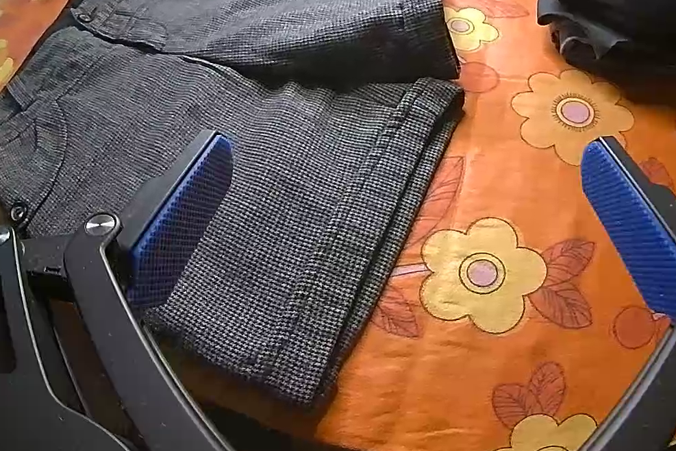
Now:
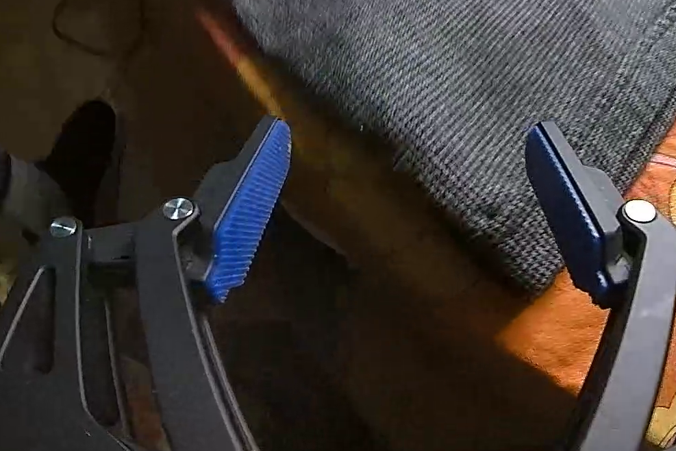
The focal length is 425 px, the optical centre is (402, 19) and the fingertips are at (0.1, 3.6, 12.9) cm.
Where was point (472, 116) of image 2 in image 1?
[223, 299]
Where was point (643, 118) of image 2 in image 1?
[364, 250]
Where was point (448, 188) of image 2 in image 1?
[218, 354]
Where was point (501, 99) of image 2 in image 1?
[242, 279]
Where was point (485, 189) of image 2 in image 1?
[242, 348]
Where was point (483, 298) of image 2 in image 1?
[288, 414]
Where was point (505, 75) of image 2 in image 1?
[240, 259]
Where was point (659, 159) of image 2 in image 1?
[401, 271]
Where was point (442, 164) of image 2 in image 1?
[208, 339]
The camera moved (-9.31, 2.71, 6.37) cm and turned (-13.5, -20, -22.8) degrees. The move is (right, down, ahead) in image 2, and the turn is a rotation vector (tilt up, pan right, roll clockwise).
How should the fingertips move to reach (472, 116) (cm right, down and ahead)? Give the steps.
Same point in image 1: (223, 299)
Lens distortion: too large to triangulate
Estimated depth: about 16.4 cm
Right of the camera: about 2.8 cm
Down from the camera: about 3.9 cm
From the fingertips = (right, down, depth) - fingertips = (2.8, 3.9, 16.4) - (0.1, 3.6, 12.9) = (2.7, 0.3, 3.5) cm
Would the fingertips close on that exact spot? no
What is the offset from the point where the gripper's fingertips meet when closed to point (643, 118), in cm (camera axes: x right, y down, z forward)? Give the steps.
Same point in image 1: (364, 250)
Lens distortion: too large to triangulate
Estimated depth: about 17.0 cm
Right of the camera: about 11.2 cm
Down from the camera: about 4.6 cm
From the fingertips = (right, down, depth) - fingertips = (11.2, 4.6, 17.0) - (0.1, 3.6, 12.9) = (11.1, 1.0, 4.1) cm
Would the fingertips close on that exact spot? no
